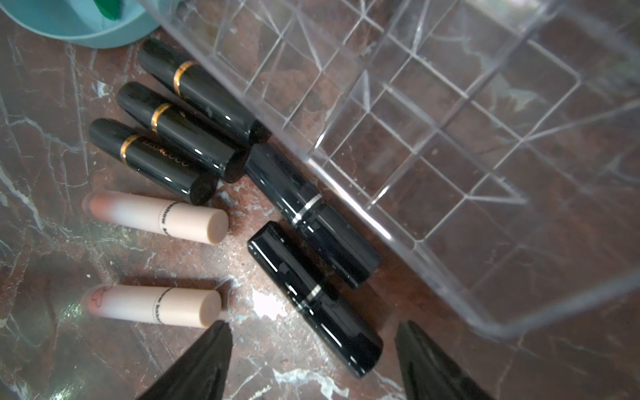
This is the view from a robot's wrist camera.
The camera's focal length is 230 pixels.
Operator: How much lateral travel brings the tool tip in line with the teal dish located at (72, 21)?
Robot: 16.0 centimeters left
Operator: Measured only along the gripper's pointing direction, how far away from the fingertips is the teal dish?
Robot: About 11.8 centimeters
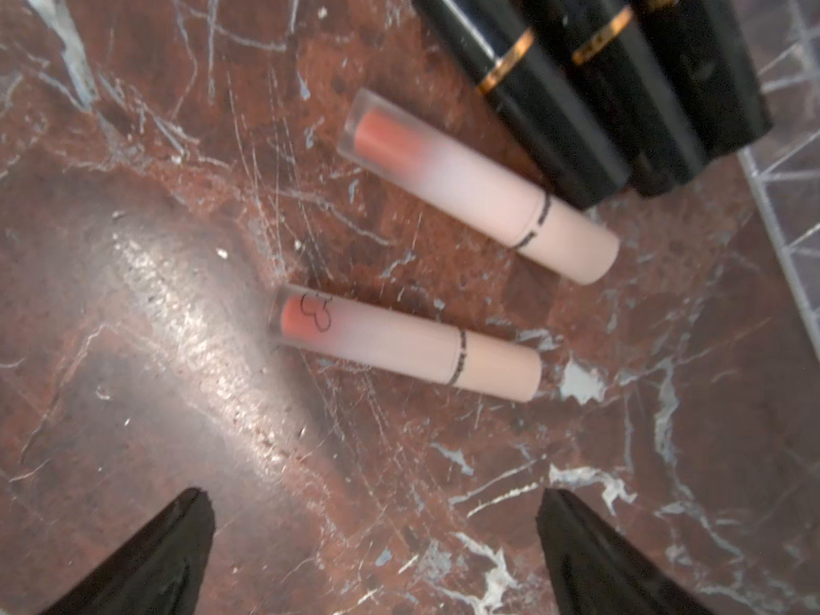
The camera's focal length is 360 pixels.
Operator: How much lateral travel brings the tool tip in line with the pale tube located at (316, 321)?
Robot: 1.9 centimeters left
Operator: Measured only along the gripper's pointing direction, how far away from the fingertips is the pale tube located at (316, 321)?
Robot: About 3.5 centimeters
